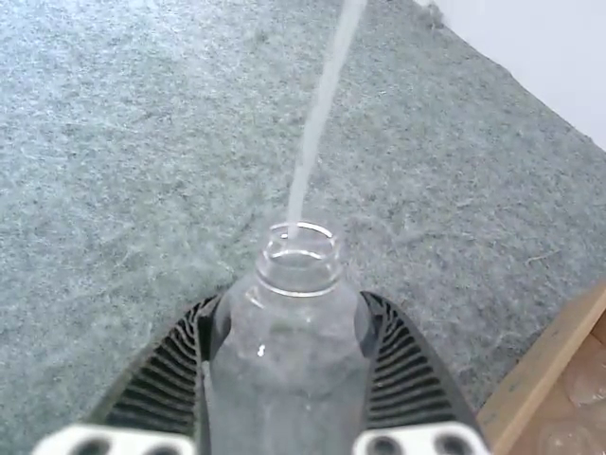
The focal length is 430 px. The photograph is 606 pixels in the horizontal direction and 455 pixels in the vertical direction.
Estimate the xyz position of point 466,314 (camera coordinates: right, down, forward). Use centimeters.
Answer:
(9.7, 5.2, 25.1)

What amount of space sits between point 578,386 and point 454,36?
1.102 feet

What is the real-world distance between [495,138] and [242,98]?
0.21m

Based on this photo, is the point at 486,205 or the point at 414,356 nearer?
the point at 414,356

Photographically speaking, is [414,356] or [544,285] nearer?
[414,356]

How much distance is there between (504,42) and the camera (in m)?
0.40

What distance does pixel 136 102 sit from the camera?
1.020 ft

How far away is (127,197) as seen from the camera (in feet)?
0.86

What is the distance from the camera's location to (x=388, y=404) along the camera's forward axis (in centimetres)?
8.6

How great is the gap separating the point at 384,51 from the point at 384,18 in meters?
0.06

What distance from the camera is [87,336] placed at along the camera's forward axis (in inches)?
8.31

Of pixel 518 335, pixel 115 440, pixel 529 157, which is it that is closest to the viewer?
pixel 115 440

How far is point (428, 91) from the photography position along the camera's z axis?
1.217ft

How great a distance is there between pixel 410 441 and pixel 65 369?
184mm

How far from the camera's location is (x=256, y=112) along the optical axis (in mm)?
322

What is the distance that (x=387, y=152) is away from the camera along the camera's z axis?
12.69 inches

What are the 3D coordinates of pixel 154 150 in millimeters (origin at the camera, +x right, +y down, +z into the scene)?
(-97, -50, 288)

